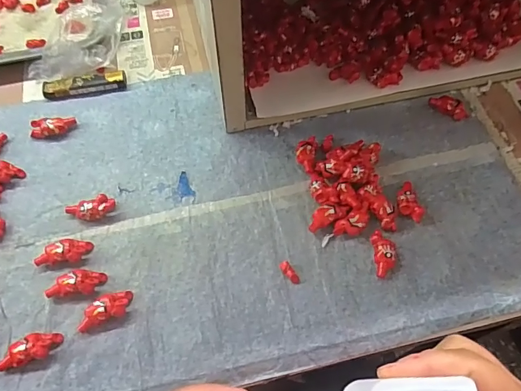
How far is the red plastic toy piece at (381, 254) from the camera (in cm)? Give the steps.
Endpoints: (376, 230), (384, 277)
Actual size ≈ 3.8 cm
Size in pixels = √((384 - 376)² + (277 - 230)²) = 48 px
Focal length ≈ 430 px
Distance from the camera = focal length × actual size / size in pixels = 430 × 3.8 / 48 = 34.0 cm
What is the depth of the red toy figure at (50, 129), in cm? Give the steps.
Endpoints: (30, 126), (77, 125)
Actual size ≈ 4.4 cm
Size in pixels = √((77 - 30)² + (126 - 125)²) = 47 px
Distance from the camera = focal length × actual size / size in pixels = 430 × 4.4 / 47 = 40.3 cm
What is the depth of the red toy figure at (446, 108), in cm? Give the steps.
Endpoints: (432, 97), (468, 116)
Actual size ≈ 4.0 cm
Size in pixels = √((468 - 432)² + (116 - 97)²) = 41 px
Distance from the camera = focal length × actual size / size in pixels = 430 × 4.0 / 41 = 42.0 cm
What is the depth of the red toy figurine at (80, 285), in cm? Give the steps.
Endpoints: (46, 289), (107, 281)
Actual size ≈ 4.7 cm
Size in pixels = √((107 - 46)² + (289 - 281)²) = 62 px
Distance from the camera = focal length × actual size / size in pixels = 430 × 4.7 / 62 = 32.6 cm
